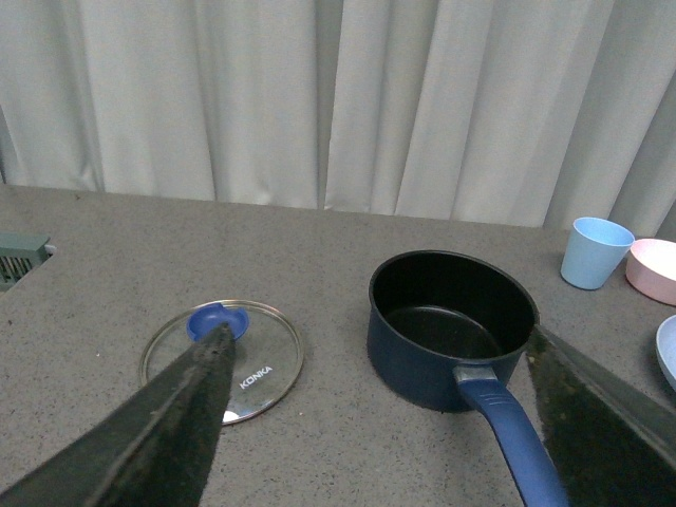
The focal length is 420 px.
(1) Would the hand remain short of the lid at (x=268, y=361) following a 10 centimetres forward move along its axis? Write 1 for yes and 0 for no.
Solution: 1
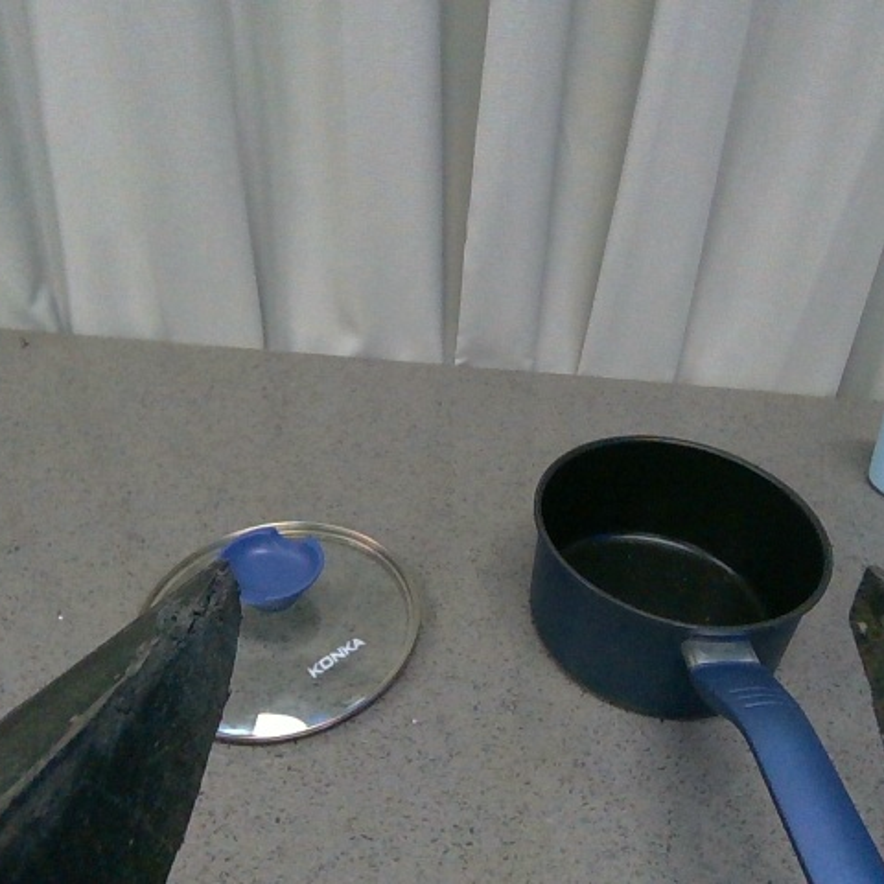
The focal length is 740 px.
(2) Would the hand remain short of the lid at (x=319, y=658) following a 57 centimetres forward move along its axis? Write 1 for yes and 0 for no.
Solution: 0
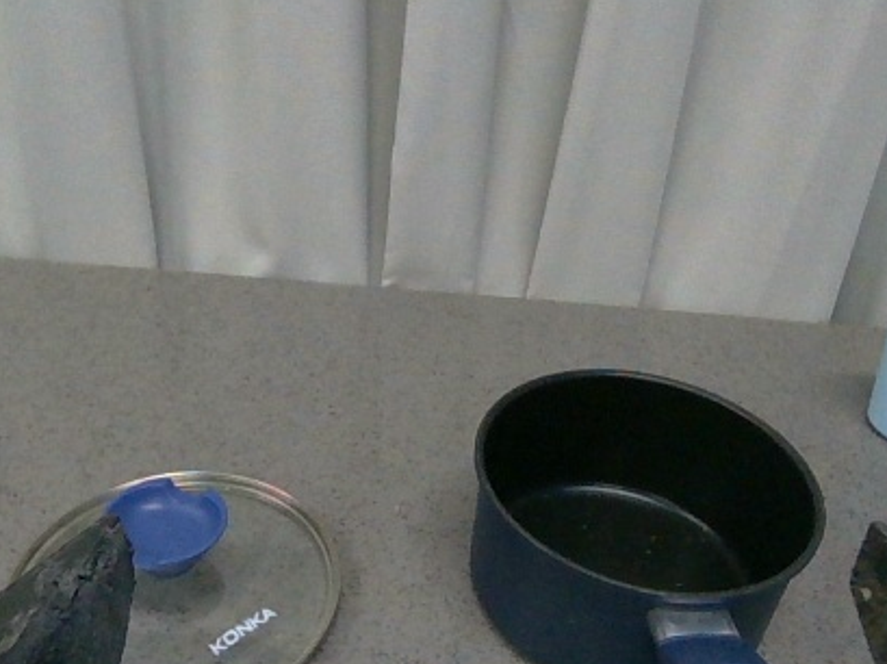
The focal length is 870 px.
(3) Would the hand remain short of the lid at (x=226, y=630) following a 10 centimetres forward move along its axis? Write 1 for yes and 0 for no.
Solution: 1
